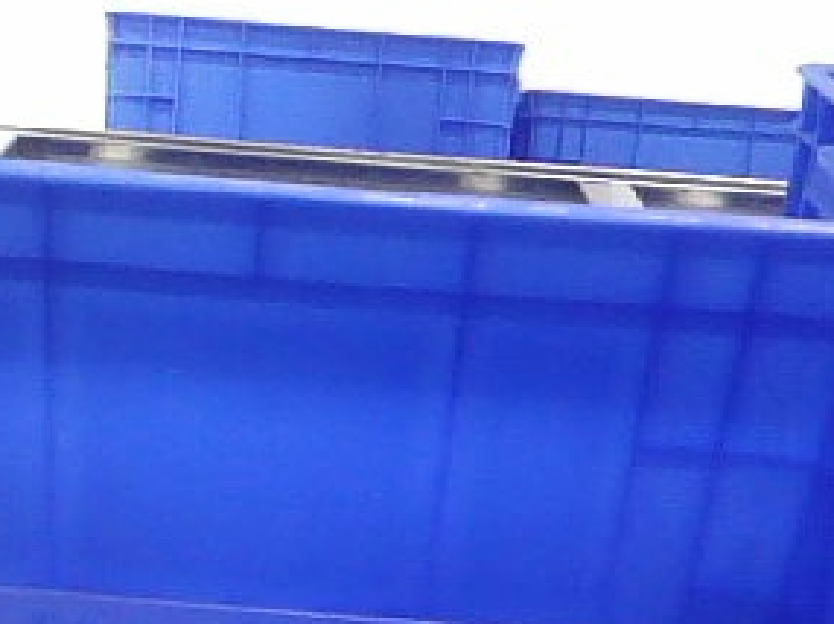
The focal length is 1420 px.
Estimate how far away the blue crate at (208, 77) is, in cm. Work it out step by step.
Actual size ≈ 39.5 cm
Edge pixels: (107, 70), (514, 102)
Size in pixels = sqrt((514 - 107)^2 + (102 - 70)^2) = 408 px
Depth = focal length * actual size / size in pixels = 1420 * 39.5 / 408 = 137.5 cm
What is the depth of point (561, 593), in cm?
50.8
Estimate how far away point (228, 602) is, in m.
0.515
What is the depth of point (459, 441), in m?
0.485
